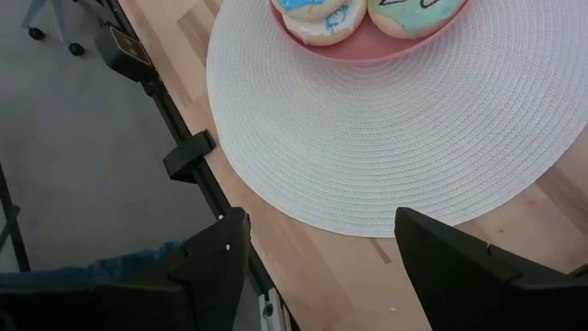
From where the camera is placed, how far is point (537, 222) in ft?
0.756

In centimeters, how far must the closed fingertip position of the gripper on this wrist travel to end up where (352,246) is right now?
17.4

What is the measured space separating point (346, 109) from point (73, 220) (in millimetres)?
1753

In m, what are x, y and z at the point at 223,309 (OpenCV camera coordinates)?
(-0.019, 0.037, 0.079)

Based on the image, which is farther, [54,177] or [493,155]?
[54,177]

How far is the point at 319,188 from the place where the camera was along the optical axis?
286 mm

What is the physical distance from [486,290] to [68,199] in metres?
1.957

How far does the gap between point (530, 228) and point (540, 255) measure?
20 mm

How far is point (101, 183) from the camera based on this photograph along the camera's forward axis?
1.512 m

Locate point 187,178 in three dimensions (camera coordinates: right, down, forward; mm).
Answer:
(-122, 12, 344)

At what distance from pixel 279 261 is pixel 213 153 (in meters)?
0.136

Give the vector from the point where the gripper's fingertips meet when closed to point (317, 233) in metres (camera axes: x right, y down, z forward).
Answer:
(0.011, 0.043, 0.172)

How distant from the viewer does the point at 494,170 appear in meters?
0.243

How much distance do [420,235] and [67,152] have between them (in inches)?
79.20

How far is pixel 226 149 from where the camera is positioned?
321mm

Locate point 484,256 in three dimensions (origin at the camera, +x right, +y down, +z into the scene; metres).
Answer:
(0.044, 0.020, 0.068)

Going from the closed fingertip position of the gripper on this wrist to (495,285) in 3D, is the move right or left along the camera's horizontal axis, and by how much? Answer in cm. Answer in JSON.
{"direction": "right", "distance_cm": 3.1}

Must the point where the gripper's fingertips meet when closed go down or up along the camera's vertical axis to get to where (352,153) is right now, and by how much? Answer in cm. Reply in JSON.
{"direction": "up", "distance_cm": 3.3}

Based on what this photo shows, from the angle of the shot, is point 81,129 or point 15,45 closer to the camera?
point 81,129

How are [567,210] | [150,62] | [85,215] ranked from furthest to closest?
[85,215] > [150,62] > [567,210]

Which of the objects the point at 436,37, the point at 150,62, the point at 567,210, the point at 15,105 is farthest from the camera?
the point at 15,105

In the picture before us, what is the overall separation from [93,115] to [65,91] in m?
0.300

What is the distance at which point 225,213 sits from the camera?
1.030 ft

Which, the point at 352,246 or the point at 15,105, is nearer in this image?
the point at 352,246

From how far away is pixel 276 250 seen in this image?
0.292 meters

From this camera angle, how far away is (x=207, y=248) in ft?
0.241

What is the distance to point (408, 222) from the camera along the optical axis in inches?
3.76
